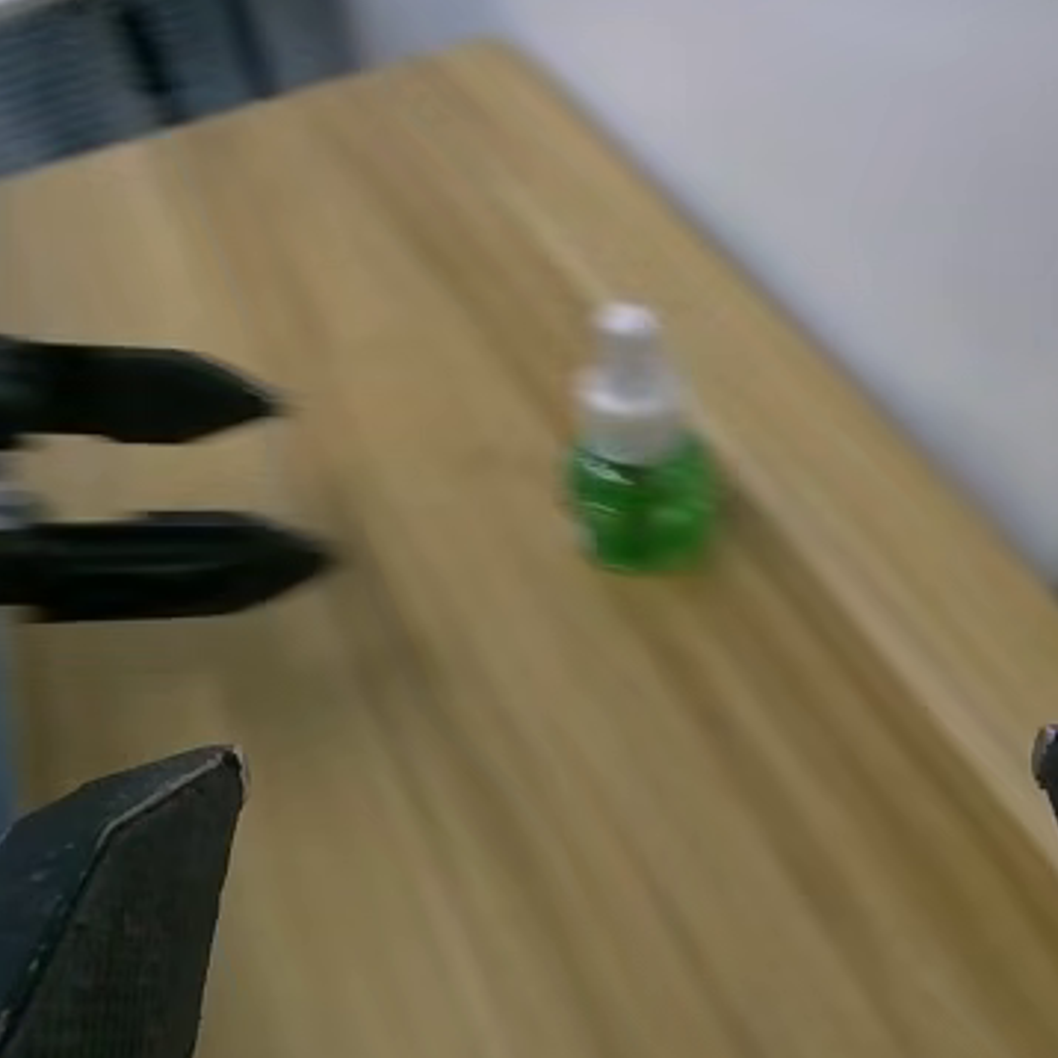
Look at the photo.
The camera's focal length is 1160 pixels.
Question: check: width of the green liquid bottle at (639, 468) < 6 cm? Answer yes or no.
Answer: Yes

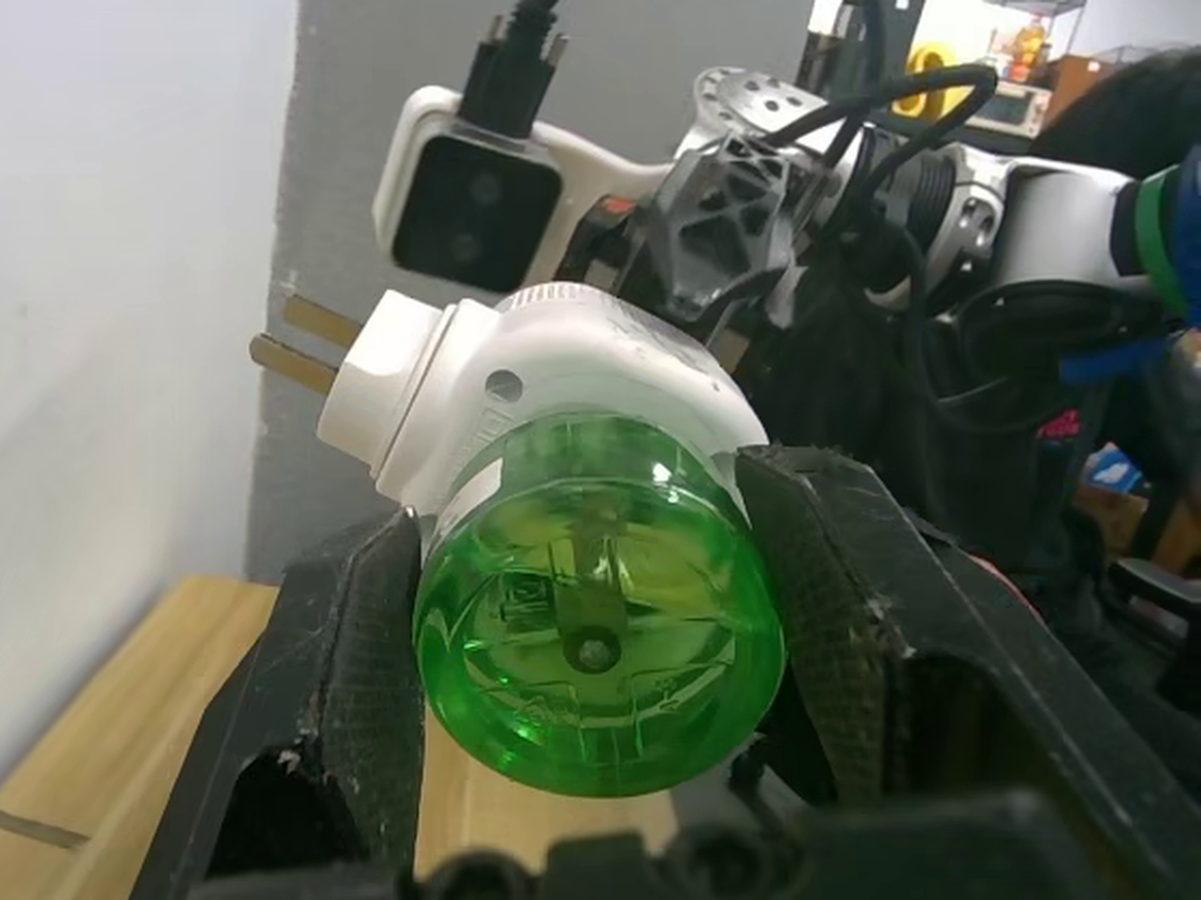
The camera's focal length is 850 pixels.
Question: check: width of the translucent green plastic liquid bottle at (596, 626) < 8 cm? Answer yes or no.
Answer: Yes

